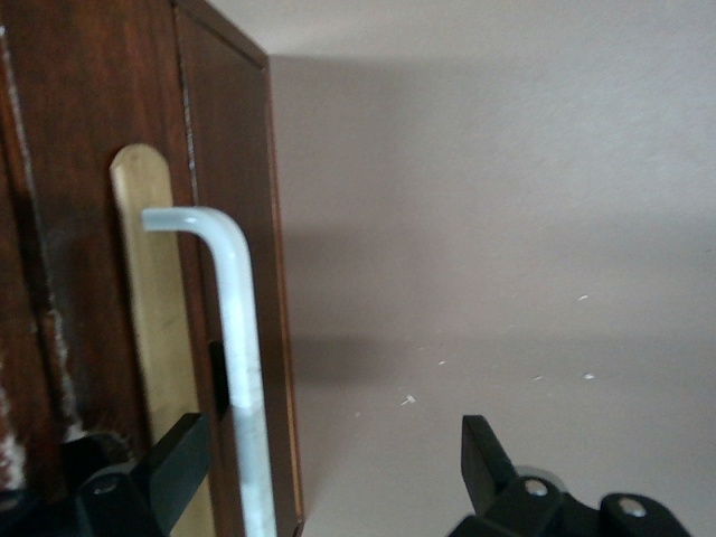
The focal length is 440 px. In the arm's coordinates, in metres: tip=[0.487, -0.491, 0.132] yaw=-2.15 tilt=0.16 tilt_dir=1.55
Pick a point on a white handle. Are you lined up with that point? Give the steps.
White handle: pixel (219, 232)
Spot straight below the gripper: (373, 328)
Error right in the picture ~ -0.030 m
Error up in the picture ~ 0.079 m
Picture right, in the arm's axes = (cos(yaw), sin(yaw)) = (cos(-2.15), sin(-2.15)) = (-0.547, -0.837)
Picture up, in the arm's axes = (-sin(yaw), cos(yaw)) = (0.837, -0.547)
Move = error right * picture right + error up * picture up = -0.030 * (-0.547, -0.837) + 0.079 * (0.837, -0.547) = (0.083, -0.018) m
New position = tip + move = (0.487, -0.491) + (0.083, -0.018) = (0.570, -0.509) m
Distance to move = sqrt(0.083**2 + (-0.018)**2) = 0.085 m
Lined up (within 0.02 m)? 0.085 >= 0.02, so no
